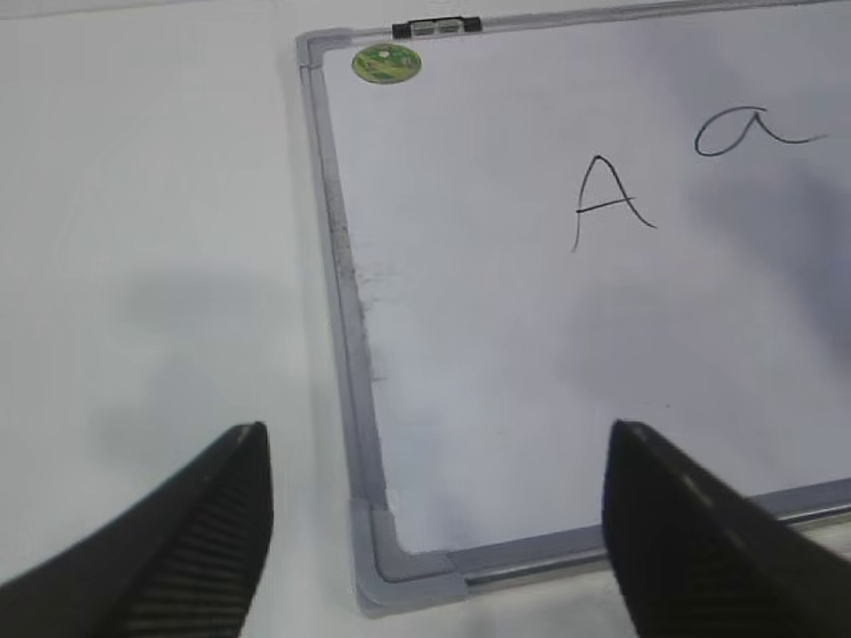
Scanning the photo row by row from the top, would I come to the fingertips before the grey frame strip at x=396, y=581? yes
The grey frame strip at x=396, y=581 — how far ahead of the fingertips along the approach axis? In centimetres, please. about 11.9 cm
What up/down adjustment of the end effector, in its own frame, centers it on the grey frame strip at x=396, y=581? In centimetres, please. 14.3 cm down
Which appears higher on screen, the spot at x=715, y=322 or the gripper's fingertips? the spot at x=715, y=322
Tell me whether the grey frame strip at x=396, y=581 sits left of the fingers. yes
